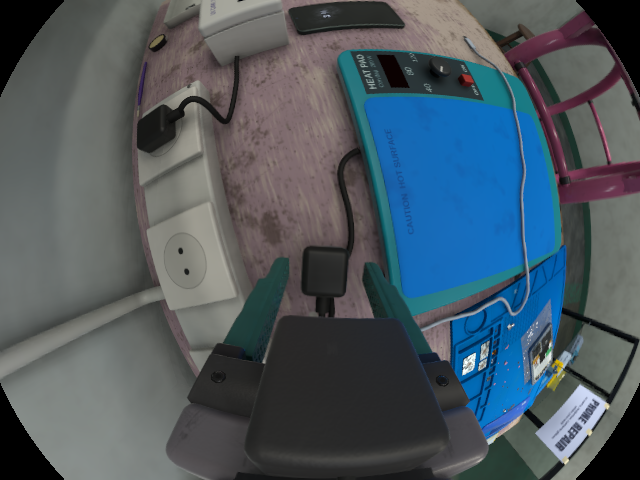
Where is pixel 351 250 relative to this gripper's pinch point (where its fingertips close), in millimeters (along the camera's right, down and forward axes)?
(24, -14, 25)

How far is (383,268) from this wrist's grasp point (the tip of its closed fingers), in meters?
0.07

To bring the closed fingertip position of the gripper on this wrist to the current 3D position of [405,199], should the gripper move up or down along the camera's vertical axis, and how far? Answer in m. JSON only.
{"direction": "up", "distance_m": 0.059}

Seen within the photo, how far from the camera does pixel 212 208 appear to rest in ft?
0.52

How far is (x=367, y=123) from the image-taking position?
16.8 centimetres

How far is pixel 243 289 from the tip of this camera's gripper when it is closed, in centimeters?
7.7

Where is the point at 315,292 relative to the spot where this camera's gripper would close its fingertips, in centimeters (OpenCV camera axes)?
(-0.9, 1.6, -1.0)

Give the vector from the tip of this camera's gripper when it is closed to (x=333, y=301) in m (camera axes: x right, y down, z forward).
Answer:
(0.007, 0.032, 0.019)

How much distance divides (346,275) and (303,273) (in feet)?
0.11

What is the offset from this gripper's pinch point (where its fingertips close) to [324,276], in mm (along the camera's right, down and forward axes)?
(-2, 4, -11)

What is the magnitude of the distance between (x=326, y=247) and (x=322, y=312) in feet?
0.17

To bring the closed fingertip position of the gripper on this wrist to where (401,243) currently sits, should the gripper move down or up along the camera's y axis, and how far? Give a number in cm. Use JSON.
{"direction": "up", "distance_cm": 2.0}

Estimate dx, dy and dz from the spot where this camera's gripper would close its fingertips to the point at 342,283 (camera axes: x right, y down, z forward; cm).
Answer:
(1.2, 0.9, -1.0)

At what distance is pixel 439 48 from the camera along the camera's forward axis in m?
0.18

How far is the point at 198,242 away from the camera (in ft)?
0.52

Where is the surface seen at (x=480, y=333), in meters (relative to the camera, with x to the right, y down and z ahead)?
(0.205, 0.120, 0.197)

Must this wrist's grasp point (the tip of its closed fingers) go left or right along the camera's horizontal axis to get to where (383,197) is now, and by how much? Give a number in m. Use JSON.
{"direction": "right", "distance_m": 0.049}

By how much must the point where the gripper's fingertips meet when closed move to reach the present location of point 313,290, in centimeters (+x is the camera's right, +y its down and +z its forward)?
(-1.0, 1.5, -1.1)

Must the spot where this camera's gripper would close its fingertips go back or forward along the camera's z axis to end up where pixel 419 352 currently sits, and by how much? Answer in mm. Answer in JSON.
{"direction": "back", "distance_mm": 95}
